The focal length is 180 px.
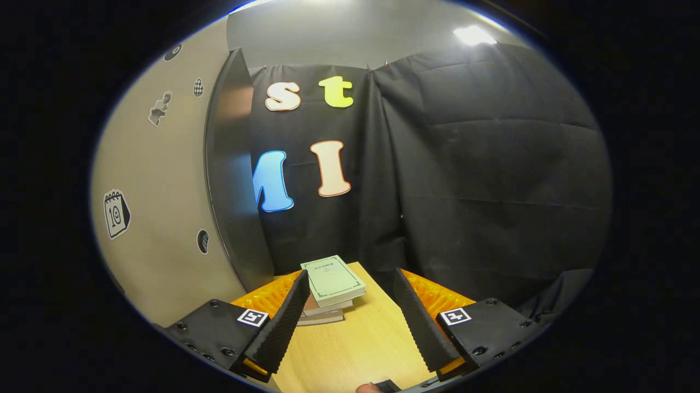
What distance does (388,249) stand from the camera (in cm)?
86.3

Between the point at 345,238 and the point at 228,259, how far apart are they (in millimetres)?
615

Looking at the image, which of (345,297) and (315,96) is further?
(315,96)

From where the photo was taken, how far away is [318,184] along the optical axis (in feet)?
2.505

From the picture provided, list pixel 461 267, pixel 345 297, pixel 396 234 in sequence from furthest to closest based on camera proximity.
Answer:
pixel 396 234 > pixel 461 267 > pixel 345 297

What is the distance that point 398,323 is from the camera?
363 millimetres

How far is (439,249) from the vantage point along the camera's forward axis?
678mm

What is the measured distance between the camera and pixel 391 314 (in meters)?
0.409

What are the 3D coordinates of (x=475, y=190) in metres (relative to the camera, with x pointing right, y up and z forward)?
(0.486, 0.044, 0.557)

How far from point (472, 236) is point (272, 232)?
0.842 meters

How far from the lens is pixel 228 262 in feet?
0.864

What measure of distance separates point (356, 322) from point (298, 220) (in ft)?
1.710

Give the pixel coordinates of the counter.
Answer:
(355,344)

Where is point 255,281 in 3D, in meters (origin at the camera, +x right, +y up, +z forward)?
(-0.242, -0.232, 0.350)

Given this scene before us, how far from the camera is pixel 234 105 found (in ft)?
1.010

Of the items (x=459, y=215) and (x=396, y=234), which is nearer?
(x=459, y=215)

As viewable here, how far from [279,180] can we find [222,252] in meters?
0.491

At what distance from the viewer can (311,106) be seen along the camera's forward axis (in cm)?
73.6
